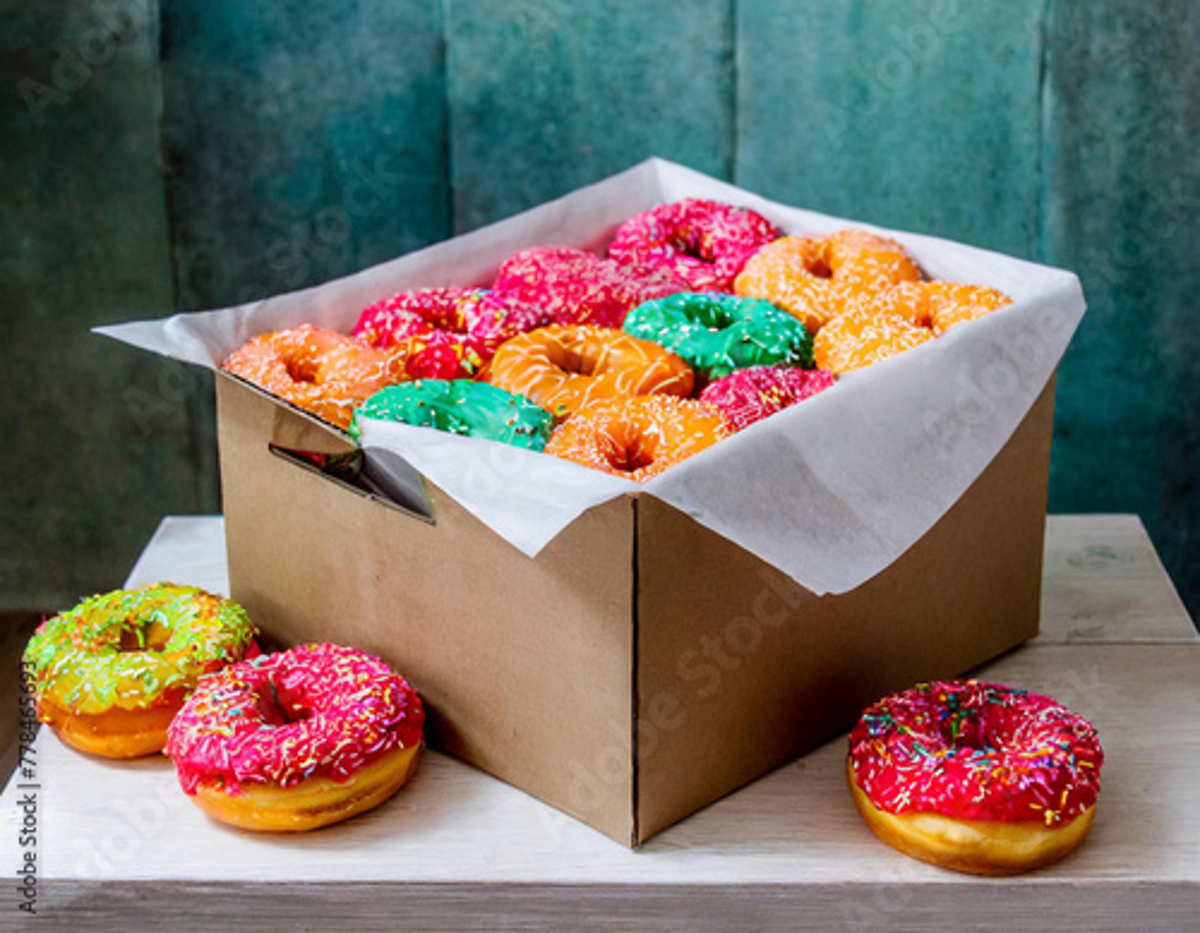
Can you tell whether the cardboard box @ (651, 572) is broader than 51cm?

no

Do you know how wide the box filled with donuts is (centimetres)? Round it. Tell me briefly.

roughly 26cm

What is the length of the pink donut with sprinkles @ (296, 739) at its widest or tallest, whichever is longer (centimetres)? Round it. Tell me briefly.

around 9cm

